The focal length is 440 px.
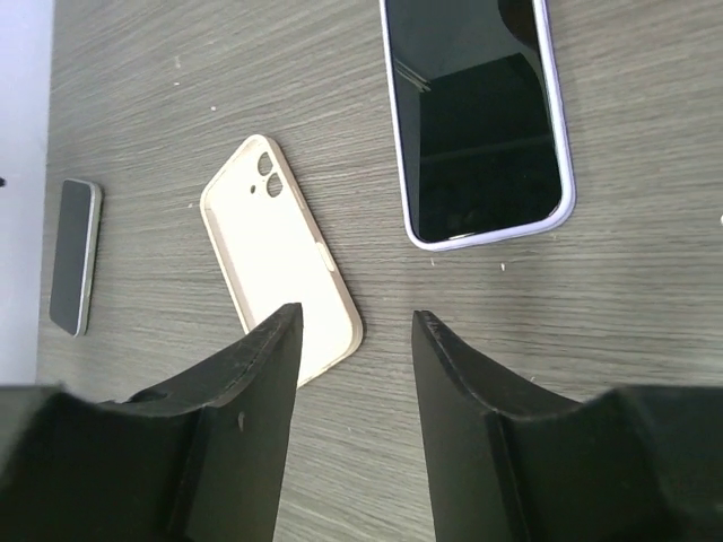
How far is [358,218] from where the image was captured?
24.2 centimetres

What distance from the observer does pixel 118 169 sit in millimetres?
392

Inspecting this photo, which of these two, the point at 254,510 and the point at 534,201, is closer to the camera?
the point at 254,510

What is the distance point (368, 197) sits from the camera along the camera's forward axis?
0.784ft

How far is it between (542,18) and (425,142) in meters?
0.068

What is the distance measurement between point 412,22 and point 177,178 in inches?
8.48

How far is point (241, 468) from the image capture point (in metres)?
0.082

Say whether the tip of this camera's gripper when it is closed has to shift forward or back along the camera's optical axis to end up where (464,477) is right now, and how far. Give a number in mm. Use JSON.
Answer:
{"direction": "back", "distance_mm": 72}

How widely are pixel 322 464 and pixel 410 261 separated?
12.7cm

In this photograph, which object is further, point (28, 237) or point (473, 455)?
point (28, 237)

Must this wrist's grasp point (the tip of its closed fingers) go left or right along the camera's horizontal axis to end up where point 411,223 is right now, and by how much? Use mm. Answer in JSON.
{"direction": "right", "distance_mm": 26}

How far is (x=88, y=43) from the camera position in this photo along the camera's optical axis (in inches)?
17.11

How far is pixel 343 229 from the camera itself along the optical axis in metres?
0.248

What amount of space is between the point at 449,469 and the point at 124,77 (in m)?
0.436

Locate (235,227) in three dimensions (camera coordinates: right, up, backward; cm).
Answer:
(-8.6, 2.9, -29.8)

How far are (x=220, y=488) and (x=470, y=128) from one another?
0.574 feet

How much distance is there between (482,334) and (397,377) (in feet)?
0.168

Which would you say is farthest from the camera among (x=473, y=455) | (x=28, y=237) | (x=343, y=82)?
(x=28, y=237)

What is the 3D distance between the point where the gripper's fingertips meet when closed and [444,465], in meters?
0.062

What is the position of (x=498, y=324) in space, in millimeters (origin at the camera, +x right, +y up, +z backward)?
(60, -24, -197)

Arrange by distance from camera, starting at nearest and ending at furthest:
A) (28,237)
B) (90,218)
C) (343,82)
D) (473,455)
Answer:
1. (473,455)
2. (343,82)
3. (90,218)
4. (28,237)

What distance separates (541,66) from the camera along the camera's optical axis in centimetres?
18.0

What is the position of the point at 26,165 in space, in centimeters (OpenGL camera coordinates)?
(-38.8, 12.1, -50.4)

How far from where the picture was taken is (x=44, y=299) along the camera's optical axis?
18.41 inches

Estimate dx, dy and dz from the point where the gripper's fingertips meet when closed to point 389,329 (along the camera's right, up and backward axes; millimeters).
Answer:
(16, -12, -80)

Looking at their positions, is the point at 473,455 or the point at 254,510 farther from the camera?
the point at 254,510

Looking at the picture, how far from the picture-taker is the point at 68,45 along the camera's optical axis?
46.1 cm
